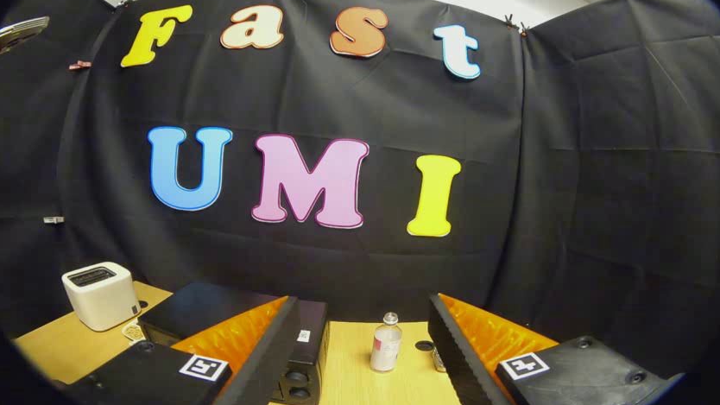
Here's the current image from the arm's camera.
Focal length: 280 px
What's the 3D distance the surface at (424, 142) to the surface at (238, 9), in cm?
Approximately 91 cm
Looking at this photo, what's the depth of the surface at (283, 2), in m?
Approximately 0.76 m
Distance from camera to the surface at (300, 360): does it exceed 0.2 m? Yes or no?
Yes
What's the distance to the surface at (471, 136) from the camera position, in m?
Approximately 0.90 m
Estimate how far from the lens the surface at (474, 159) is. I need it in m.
Approximately 0.91 m
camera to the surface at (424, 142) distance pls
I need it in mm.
Approximately 886 mm
